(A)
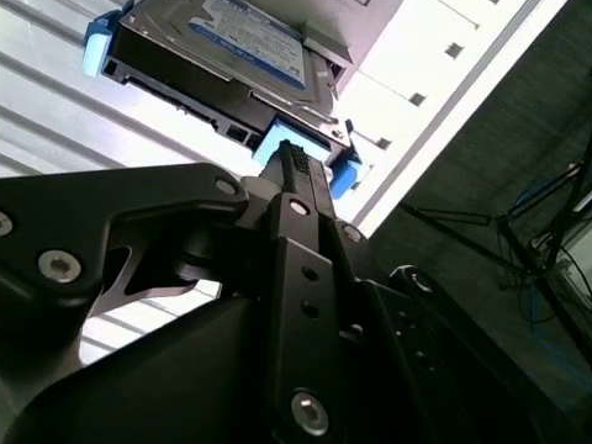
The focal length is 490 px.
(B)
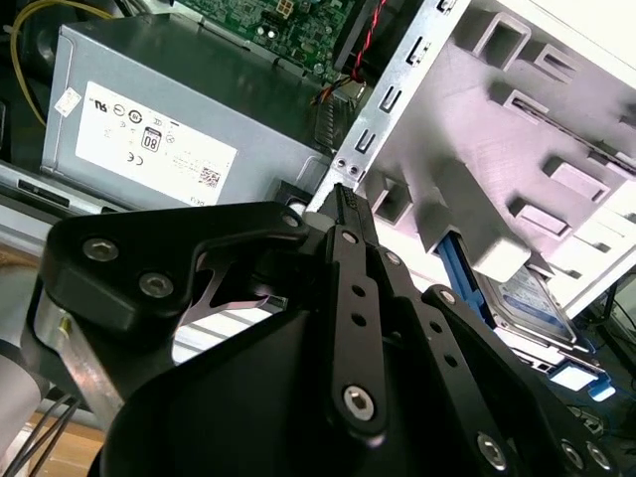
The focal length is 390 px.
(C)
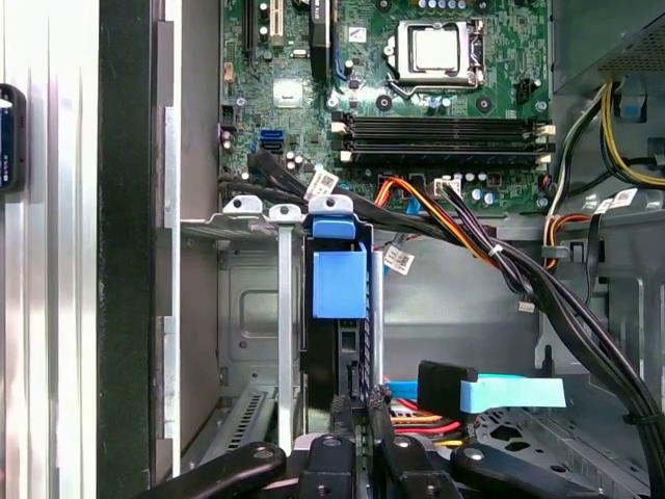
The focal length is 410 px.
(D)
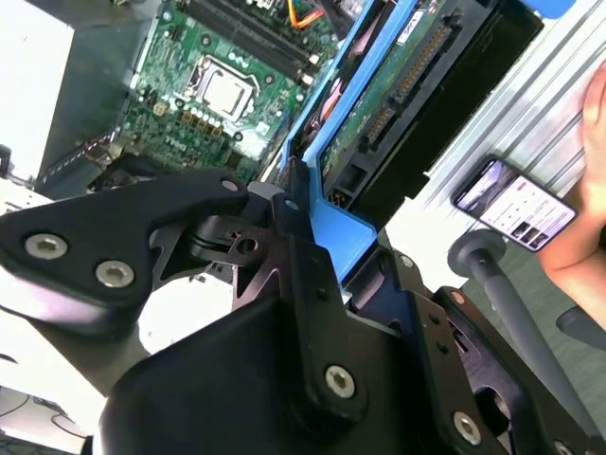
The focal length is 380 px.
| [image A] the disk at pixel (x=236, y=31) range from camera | 232 mm |
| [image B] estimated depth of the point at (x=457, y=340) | 107 mm |
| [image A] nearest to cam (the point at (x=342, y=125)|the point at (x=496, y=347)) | the point at (x=496, y=347) |
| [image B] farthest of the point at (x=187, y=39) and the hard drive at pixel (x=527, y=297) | the hard drive at pixel (x=527, y=297) |
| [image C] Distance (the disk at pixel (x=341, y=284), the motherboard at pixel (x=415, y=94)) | 202 mm |
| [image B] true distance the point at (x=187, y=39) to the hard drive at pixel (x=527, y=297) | 319 mm |
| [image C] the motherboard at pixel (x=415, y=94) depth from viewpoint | 303 mm |
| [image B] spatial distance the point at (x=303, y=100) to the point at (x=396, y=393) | 228 mm |
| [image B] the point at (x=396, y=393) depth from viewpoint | 79 mm |
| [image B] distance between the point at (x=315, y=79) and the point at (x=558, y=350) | 275 mm |
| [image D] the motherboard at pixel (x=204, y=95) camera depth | 412 mm |
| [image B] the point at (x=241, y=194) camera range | 215 mm |
